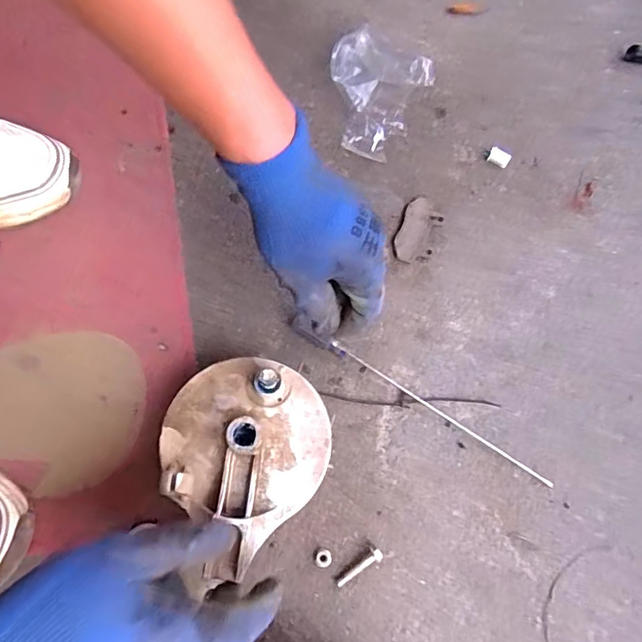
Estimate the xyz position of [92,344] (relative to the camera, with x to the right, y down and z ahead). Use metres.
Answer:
(-0.196, 0.020, 0.425)

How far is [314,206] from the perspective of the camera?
11.87 inches

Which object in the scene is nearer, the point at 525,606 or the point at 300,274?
the point at 300,274

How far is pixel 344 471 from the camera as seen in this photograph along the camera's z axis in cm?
40.1

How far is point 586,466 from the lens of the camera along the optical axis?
401 mm

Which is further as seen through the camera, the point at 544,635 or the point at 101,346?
the point at 101,346

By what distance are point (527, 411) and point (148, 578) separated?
12.42 inches

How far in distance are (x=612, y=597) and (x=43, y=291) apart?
0.521 m

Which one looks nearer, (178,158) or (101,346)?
(101,346)

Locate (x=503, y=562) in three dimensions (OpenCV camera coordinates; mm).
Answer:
(140, 185, 379)

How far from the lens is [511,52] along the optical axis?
547 millimetres

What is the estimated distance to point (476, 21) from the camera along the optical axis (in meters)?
0.562

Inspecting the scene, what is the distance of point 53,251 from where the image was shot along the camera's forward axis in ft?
1.481

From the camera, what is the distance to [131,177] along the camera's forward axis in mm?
484

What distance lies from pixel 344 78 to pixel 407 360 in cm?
31.0

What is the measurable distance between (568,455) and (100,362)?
396mm

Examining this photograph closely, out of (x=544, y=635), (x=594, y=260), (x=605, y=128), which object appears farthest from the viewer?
(x=605, y=128)

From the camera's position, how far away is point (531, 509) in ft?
1.284

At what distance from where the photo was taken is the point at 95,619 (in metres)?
0.235

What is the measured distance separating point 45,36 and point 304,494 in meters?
0.560

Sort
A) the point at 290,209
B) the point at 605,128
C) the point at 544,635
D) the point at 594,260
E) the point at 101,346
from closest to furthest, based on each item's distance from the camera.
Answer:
1. the point at 290,209
2. the point at 544,635
3. the point at 101,346
4. the point at 594,260
5. the point at 605,128

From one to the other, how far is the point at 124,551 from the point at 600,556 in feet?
1.130

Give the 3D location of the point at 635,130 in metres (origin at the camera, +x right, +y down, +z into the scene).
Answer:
(0.323, -0.195, 0.510)
